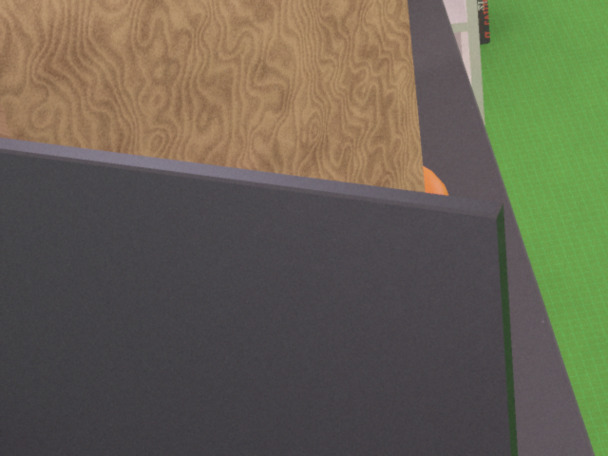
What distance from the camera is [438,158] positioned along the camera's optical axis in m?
1.274

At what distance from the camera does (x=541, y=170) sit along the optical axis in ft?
8.834

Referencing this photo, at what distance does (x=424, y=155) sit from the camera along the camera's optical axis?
1.280 meters

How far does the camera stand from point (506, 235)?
1.188m

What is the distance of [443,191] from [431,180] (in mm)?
12

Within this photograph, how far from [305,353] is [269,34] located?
32.1 cm

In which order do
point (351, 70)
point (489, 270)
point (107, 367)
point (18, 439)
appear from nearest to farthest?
point (489, 270) → point (107, 367) → point (18, 439) → point (351, 70)

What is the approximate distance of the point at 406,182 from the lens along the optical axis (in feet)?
3.335

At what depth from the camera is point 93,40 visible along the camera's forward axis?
0.736 m

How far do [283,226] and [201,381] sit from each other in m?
0.091

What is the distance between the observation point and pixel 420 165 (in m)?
1.026

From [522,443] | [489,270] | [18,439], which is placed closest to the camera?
[489,270]

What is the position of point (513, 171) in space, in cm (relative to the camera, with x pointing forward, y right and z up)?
(270.0, 35.0, 9.4)

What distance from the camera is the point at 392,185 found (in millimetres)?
1004

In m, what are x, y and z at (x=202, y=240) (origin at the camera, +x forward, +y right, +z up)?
(0.547, -0.034, -0.004)

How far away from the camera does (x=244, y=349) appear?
1.880 feet

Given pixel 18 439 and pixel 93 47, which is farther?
pixel 93 47

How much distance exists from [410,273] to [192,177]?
0.256 ft

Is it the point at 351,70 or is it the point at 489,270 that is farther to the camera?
the point at 351,70

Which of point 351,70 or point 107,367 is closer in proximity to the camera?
point 107,367

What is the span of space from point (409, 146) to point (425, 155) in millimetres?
274

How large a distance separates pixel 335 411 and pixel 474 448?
51 mm

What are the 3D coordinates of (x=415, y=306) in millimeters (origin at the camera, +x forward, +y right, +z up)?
(529, 37, -26)
